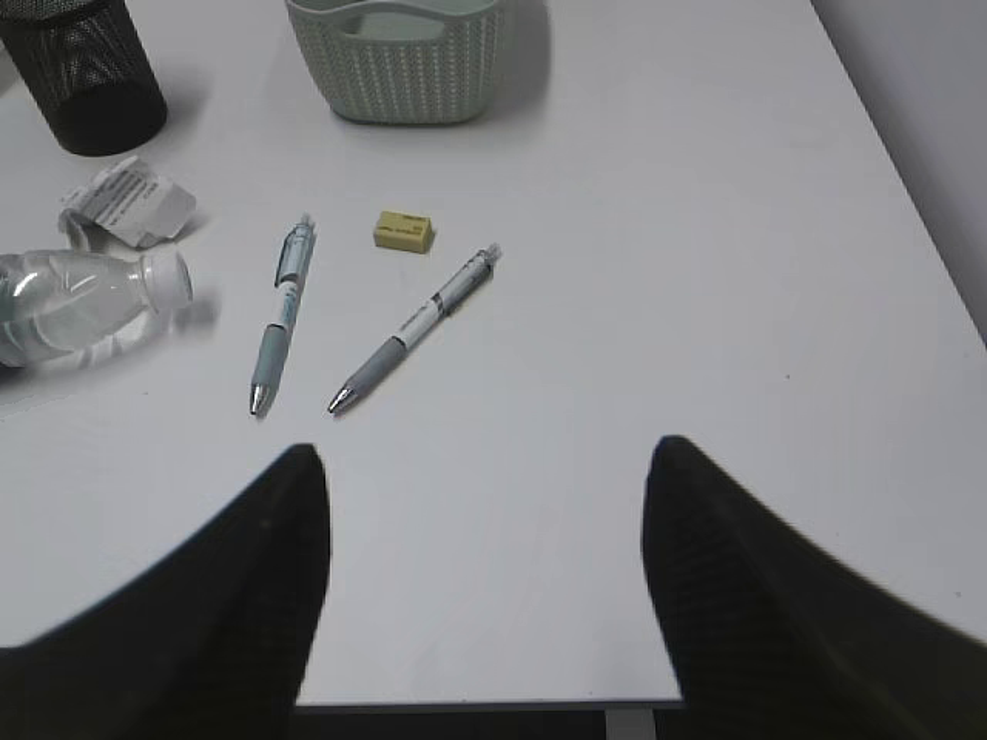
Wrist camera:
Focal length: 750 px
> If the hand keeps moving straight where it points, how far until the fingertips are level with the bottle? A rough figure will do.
27 cm
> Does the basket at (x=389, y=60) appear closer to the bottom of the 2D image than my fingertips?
no
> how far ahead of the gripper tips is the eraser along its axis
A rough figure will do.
35 cm
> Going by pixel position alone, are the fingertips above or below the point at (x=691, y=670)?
above
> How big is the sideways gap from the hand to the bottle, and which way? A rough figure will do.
left by 21 cm
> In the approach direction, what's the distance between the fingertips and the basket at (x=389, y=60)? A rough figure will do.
42 cm
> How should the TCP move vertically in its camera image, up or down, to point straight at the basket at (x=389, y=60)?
up
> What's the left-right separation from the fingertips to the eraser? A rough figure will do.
left by 5 cm
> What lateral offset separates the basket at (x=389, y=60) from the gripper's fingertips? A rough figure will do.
left by 6 cm
